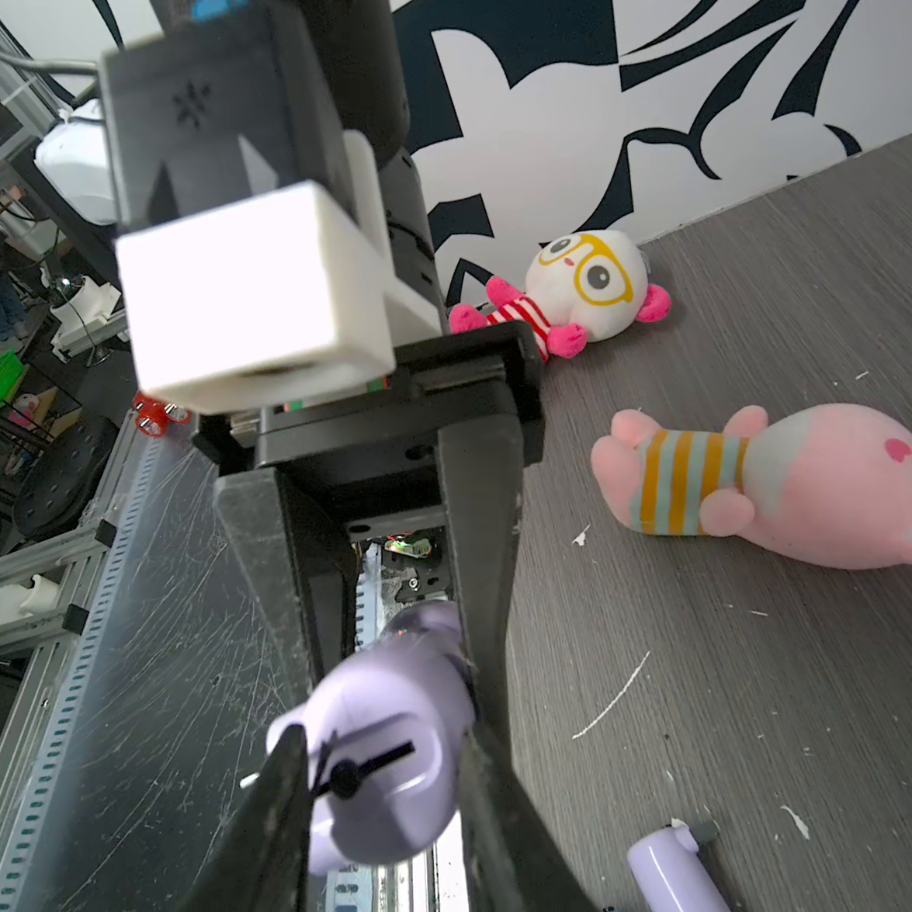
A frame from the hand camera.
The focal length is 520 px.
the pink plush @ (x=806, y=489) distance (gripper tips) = 13 inches
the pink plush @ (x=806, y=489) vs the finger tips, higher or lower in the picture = higher
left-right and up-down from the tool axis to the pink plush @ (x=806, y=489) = right 9 inches, then down 3 inches
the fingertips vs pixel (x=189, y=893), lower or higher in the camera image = higher
